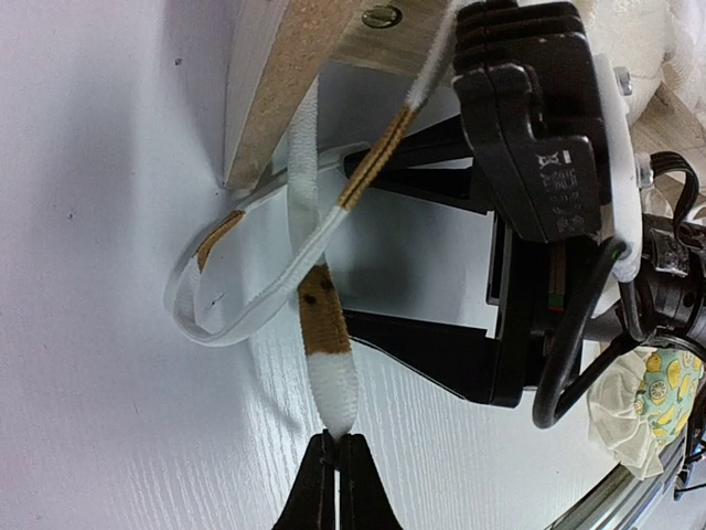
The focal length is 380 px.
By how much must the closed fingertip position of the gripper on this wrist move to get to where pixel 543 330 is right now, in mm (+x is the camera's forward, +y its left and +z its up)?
(13, -64, 30)

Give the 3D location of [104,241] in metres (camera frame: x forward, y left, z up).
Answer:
(0.138, 0.101, 0.007)

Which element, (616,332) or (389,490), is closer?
(616,332)

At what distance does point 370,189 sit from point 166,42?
13.4cm

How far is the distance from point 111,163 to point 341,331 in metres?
0.13

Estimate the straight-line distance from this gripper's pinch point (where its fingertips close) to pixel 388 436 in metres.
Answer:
0.09

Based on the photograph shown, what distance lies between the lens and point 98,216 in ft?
0.45

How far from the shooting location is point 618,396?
22.6 centimetres

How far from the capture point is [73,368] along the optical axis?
12.5 cm

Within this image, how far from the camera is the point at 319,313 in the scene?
0.335ft

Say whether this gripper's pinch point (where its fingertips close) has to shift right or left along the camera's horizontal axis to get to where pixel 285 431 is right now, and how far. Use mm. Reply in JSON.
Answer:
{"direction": "left", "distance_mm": 25}

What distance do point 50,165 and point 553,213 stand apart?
18.9 cm

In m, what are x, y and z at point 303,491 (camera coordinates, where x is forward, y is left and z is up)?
(0.066, 0.008, -0.047)

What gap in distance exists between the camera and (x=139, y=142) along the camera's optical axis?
0.487ft

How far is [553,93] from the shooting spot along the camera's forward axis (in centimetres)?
5.0

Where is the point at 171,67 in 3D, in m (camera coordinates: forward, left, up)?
(0.157, 0.085, 0.095)

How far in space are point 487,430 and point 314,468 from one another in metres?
0.16

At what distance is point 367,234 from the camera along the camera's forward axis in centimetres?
18.4

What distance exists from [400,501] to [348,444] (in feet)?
0.41

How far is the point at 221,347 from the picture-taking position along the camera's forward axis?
0.496ft

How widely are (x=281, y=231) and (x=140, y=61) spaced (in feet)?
0.38

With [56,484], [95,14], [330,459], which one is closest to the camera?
[330,459]

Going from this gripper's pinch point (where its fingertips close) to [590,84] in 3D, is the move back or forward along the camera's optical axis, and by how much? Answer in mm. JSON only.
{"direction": "back", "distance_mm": 47}

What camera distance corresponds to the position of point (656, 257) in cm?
10.0

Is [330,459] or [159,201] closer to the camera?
[330,459]

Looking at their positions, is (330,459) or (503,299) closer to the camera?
(330,459)

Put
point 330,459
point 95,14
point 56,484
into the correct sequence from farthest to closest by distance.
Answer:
point 95,14 > point 56,484 > point 330,459
